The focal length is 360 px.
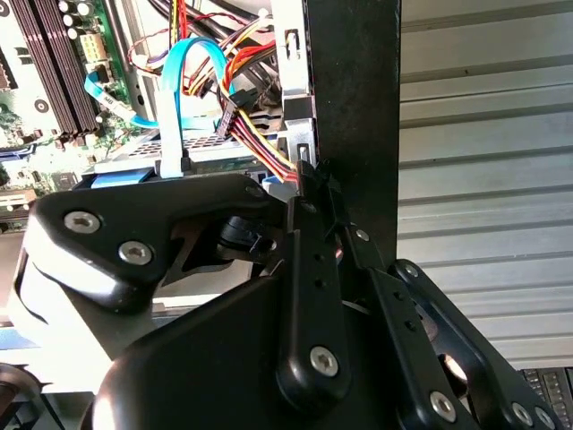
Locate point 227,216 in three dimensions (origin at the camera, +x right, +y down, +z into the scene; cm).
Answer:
(-1.7, 0.1, 10.4)

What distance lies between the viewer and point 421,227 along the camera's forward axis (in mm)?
375

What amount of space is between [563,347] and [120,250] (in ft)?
1.86

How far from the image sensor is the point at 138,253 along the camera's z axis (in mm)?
72

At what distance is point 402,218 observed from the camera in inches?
14.58

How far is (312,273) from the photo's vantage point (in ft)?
0.28

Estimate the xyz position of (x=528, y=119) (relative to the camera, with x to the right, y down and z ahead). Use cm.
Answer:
(22.2, -8.6, 32.0)

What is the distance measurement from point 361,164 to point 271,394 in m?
0.12

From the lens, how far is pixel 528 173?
1.127ft

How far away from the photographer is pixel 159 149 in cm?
21.8

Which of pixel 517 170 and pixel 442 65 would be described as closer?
pixel 442 65

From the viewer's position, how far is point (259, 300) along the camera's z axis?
80 millimetres

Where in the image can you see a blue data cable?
(174, 98)

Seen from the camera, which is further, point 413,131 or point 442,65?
point 413,131

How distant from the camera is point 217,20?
0.876 feet

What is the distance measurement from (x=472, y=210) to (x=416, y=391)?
13.46 inches

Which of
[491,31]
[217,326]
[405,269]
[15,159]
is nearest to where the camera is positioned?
[217,326]

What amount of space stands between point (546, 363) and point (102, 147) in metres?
0.59
